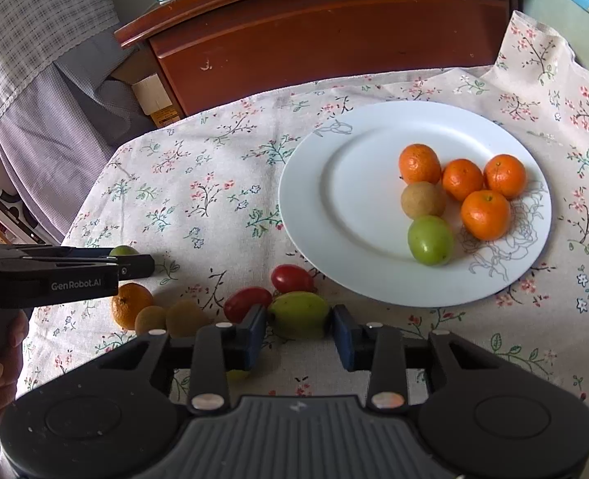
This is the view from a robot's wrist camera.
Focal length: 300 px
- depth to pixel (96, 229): 0.294 m
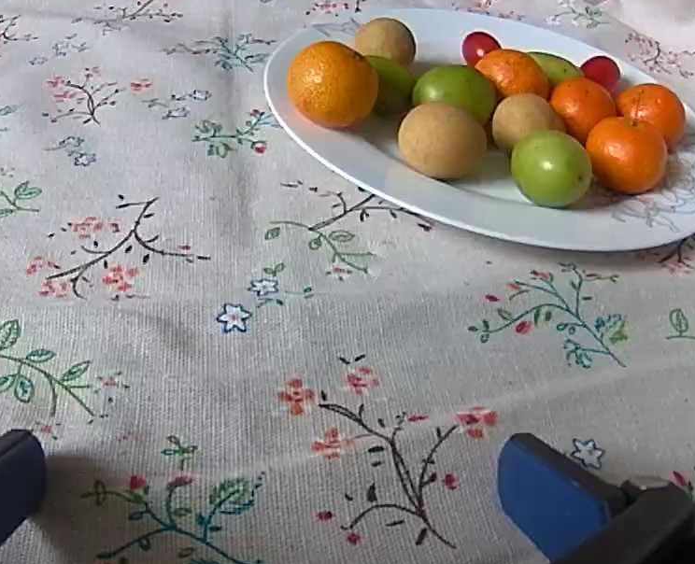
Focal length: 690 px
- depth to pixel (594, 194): 0.252 m
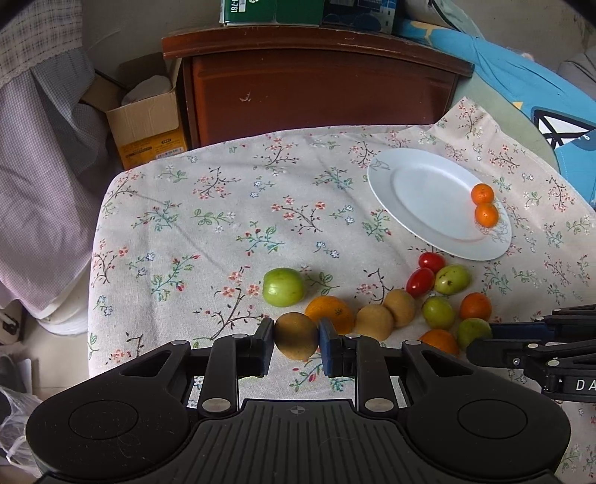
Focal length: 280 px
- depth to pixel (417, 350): 0.088 m
